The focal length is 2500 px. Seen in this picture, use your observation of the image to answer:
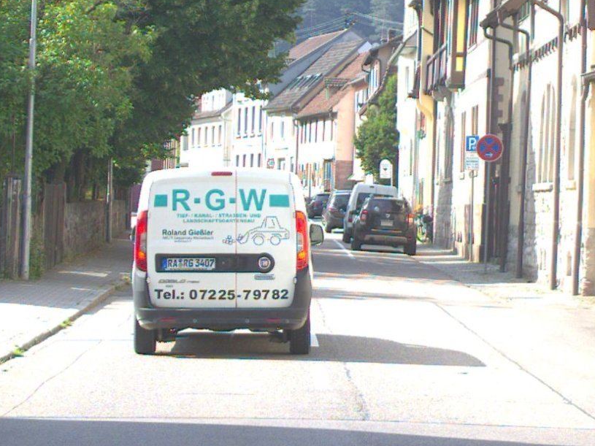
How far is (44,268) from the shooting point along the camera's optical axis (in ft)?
131

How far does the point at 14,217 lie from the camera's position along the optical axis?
38590 mm

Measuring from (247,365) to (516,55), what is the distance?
1637 inches

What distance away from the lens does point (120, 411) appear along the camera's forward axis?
17766mm

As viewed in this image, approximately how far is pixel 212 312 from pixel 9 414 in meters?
6.23

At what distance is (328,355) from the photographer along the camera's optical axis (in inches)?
953

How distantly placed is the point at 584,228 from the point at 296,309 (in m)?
22.3

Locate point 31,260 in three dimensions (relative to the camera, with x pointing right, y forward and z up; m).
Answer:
(-4.21, 39.50, -0.59)

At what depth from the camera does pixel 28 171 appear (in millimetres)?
41864

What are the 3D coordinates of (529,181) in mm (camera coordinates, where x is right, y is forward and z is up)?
(5172, 55747, 920)

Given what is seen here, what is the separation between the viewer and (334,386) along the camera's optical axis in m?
20.5

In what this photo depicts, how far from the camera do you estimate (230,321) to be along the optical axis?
77.8 feet

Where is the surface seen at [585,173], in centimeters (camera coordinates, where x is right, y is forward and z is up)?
(522, 4549, 89)

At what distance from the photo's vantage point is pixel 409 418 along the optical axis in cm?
1779

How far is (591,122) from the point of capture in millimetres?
45199
